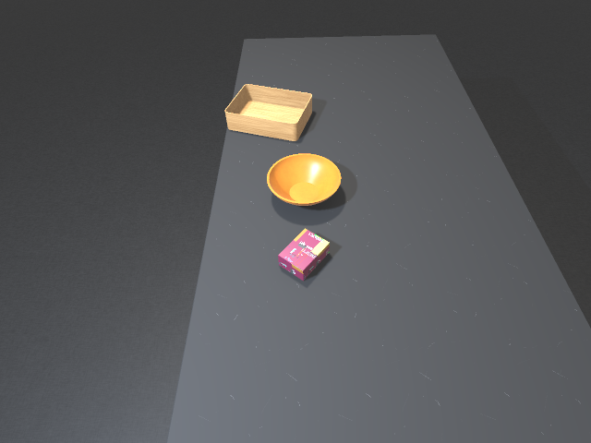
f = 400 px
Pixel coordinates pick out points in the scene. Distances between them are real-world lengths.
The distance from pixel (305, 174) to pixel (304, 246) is 24.4 cm.
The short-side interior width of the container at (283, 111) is 15.3 cm.
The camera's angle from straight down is 42°.
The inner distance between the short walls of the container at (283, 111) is 20.8 cm.
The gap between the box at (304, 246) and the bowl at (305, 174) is 5.9 cm.
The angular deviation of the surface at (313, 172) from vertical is 48°.
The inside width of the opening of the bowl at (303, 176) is 16.2 cm.
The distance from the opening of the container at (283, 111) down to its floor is 5.5 cm.
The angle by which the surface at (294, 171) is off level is 43°.
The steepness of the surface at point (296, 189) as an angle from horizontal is 1°.
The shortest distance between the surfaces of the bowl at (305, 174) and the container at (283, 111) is 12.0 cm.
